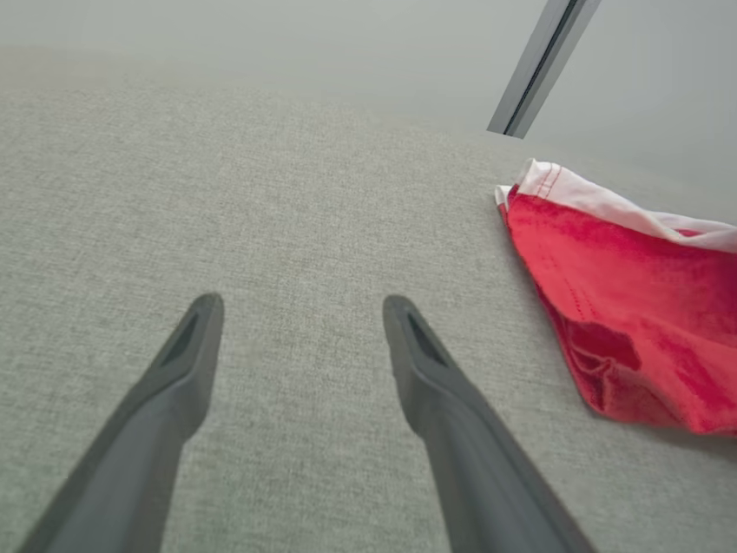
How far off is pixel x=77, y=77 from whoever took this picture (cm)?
28.7 centimeters
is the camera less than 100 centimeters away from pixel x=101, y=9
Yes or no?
yes
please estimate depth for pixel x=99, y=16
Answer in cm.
59.0 centimeters
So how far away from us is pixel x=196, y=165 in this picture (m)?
0.229 meters
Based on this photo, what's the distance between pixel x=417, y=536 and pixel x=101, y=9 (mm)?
783 millimeters
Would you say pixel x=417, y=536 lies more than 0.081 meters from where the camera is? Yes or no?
yes
